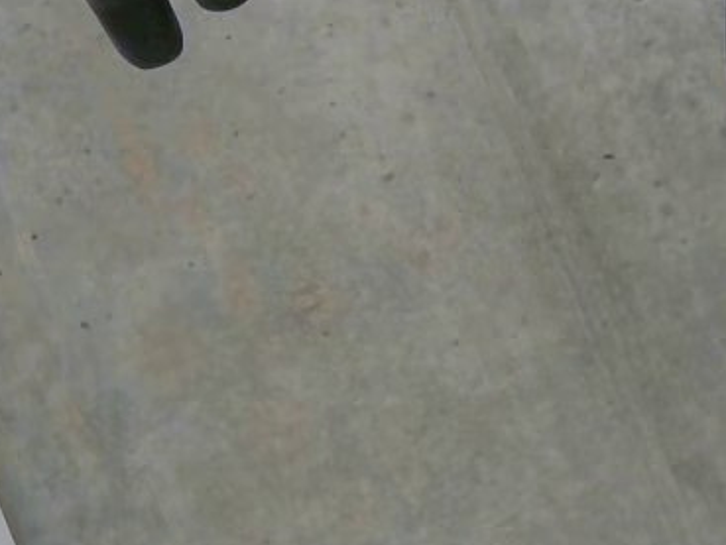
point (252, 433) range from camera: 73.8 cm
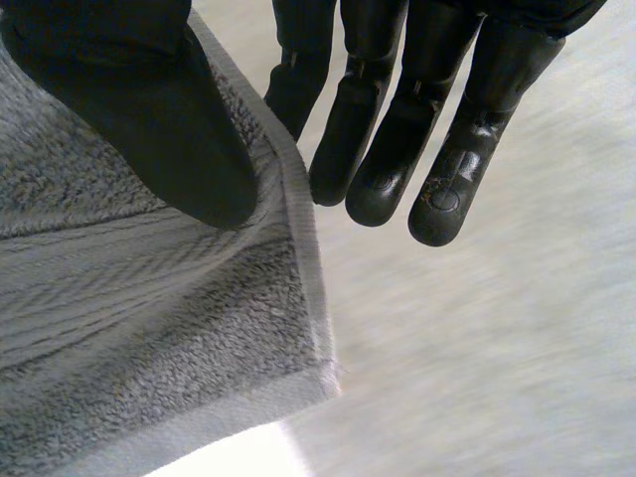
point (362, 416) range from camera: 56.7 cm
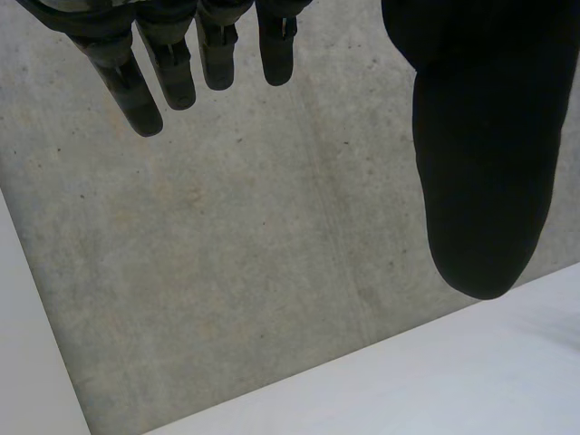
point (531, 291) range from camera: 77.8 cm
